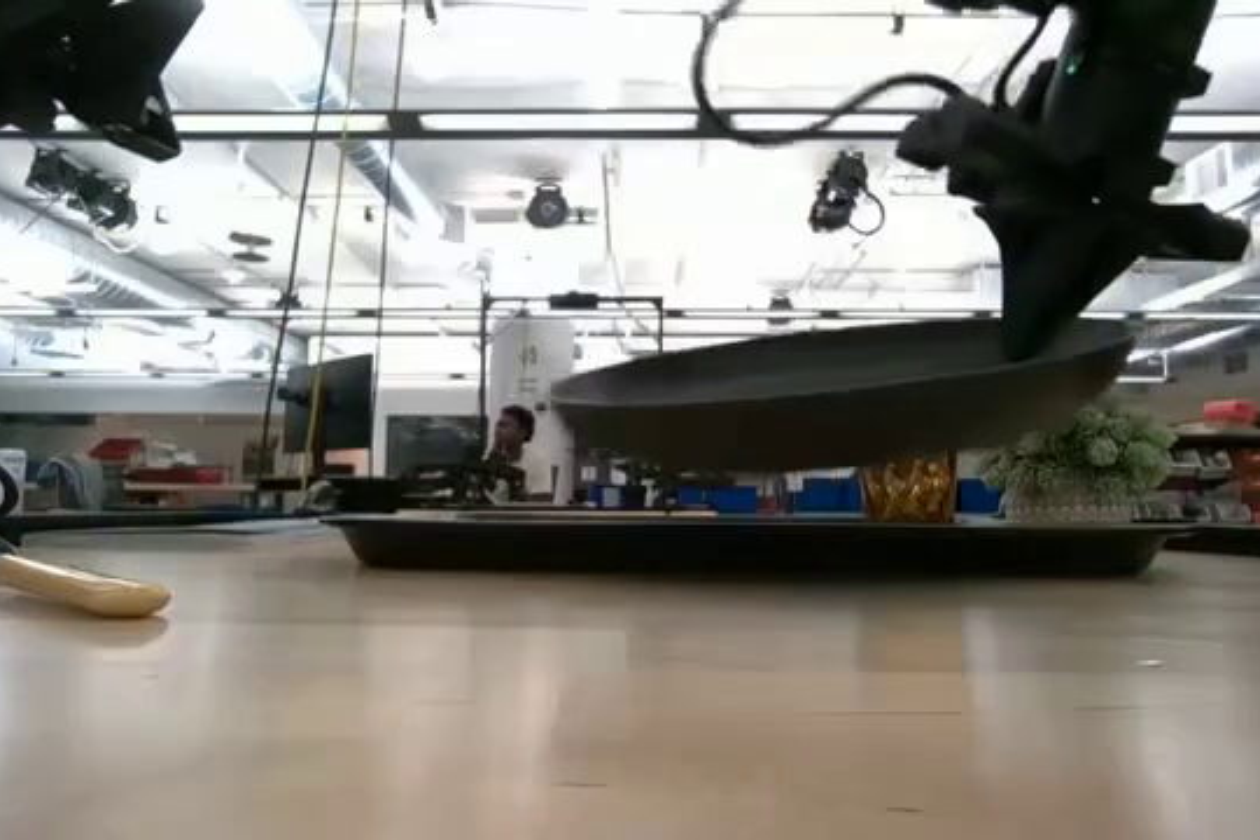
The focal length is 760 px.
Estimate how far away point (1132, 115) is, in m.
0.346
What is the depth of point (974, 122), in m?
0.324
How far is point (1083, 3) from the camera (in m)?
0.366
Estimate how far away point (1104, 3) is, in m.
0.352
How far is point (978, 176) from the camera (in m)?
0.427
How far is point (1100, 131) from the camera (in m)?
0.351
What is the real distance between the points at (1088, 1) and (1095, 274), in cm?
12.9
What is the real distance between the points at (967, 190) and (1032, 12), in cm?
10.2
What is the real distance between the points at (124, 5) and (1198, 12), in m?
0.495
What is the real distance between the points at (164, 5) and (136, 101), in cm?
5.0
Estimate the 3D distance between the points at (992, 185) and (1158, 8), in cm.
11.1
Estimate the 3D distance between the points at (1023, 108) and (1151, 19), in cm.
6.1
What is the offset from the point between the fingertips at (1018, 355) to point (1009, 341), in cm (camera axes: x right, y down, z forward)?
-0.5, -0.7, -0.1
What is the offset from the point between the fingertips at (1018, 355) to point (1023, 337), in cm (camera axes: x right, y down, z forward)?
-0.3, -0.9, -1.0
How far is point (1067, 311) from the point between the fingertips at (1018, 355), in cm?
3.1
